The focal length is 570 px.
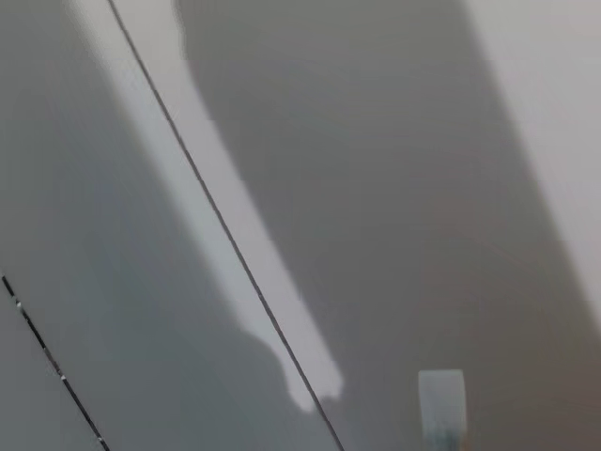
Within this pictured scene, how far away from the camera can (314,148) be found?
0.41 m

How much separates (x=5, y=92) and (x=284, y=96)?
35.3 centimetres

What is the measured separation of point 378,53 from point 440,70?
0.04 meters

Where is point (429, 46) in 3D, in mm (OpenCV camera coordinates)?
(73, -107, 339)

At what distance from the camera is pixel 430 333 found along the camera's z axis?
0.42m

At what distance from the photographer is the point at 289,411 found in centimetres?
54.6

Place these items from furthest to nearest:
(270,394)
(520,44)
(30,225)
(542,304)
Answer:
(30,225) > (270,394) > (542,304) > (520,44)

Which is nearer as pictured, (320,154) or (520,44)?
(520,44)

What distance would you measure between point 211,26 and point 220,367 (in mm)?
331

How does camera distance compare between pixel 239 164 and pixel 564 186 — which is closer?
pixel 564 186

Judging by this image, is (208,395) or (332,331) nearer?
(332,331)

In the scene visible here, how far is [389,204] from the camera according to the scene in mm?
396

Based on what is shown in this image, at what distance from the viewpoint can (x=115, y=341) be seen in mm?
665

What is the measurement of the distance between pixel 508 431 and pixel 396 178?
20.3cm

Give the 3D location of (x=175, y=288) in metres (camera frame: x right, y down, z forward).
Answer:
(-0.132, 0.062, 0.569)

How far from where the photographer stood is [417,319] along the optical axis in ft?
1.38

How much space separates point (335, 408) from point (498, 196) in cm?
25.7

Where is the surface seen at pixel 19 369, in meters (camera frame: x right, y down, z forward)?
(-0.369, 0.183, 0.736)

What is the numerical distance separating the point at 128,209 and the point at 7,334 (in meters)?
0.31

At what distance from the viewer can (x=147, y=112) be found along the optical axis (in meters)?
0.49

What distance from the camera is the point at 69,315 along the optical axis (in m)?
0.70

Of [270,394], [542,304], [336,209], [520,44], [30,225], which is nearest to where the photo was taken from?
[520,44]

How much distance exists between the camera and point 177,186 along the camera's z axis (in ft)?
1.67
